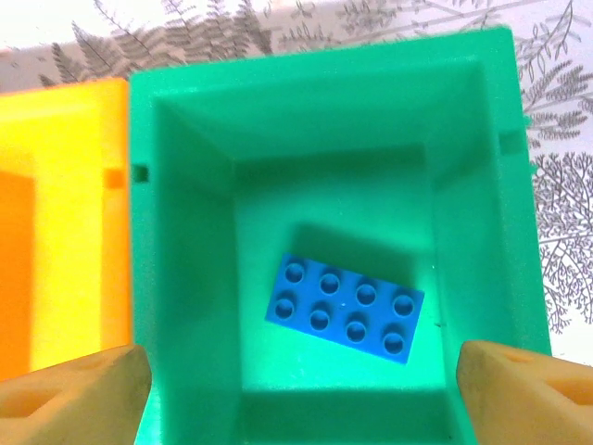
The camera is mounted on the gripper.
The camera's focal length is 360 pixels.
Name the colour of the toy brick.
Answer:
Blue
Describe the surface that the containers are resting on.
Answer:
They rest on a pale surface patterned with dark ferns and branching plants.
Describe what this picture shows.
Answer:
A blue toy brick with two rows of four round studs lies in a green bin, with an orange-yellow bin beside it and gripper fingertips at the lower edges.
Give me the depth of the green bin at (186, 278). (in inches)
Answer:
About 5.0 inches.
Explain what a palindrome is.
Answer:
A palindrome is a word or phrase that reads the same forwards and backwards.
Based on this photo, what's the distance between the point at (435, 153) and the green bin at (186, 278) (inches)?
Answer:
About 4.5 inches.
